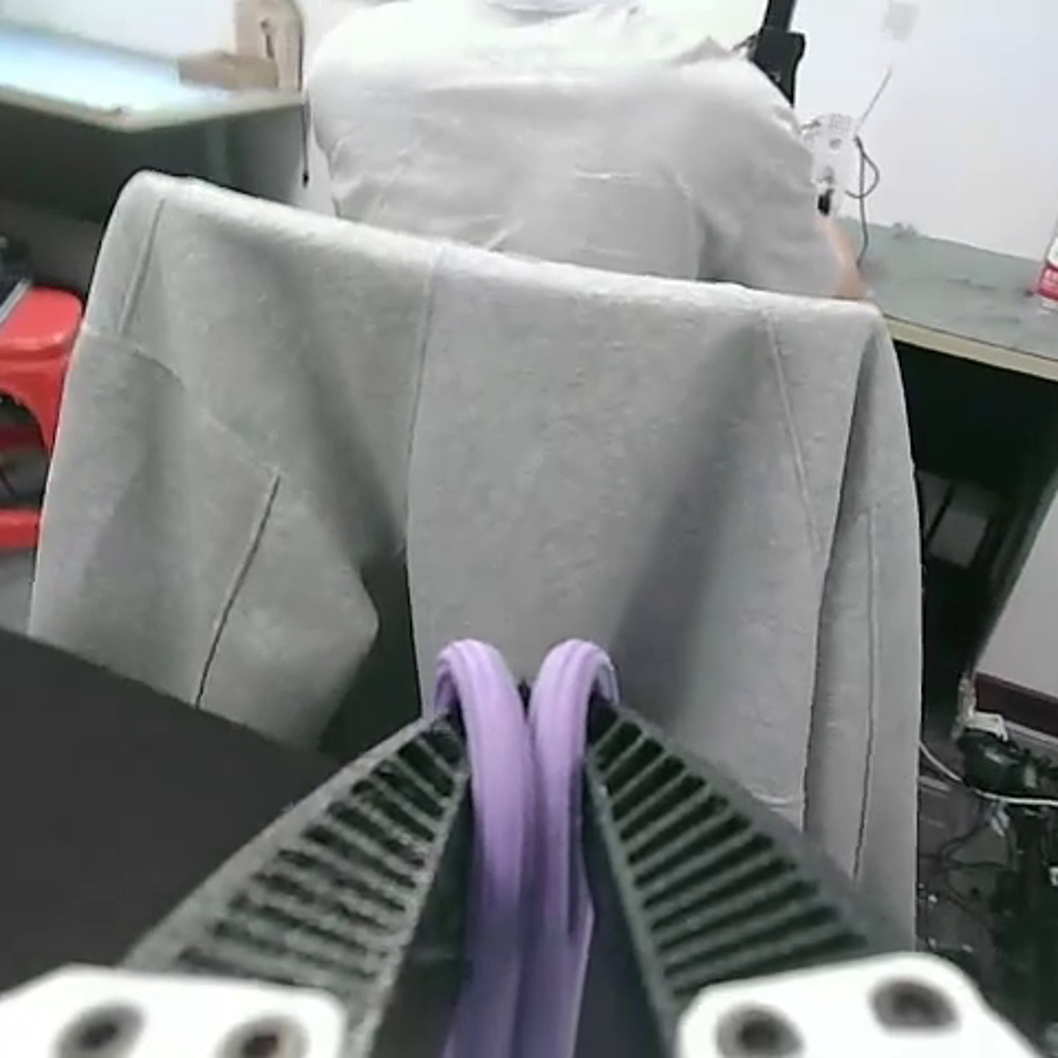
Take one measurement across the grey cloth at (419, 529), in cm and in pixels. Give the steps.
Real size ≈ 56.5 cm
Opposite edges: (55, 462), (920, 621)
Apparent size = √((920 - 55)² + (621 - 462)²) = 879 px
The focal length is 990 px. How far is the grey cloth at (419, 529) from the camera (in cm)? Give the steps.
Depth = focal length × real size / apparent size = 990 × 56.5 / 879 = 63.6 cm
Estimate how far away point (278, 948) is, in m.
0.084
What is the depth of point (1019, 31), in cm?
166.8
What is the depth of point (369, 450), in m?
0.613
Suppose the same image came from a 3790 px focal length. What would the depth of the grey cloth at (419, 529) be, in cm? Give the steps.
Depth = focal length × real size / apparent size = 3790 × 56.5 / 879 = 243.6 cm
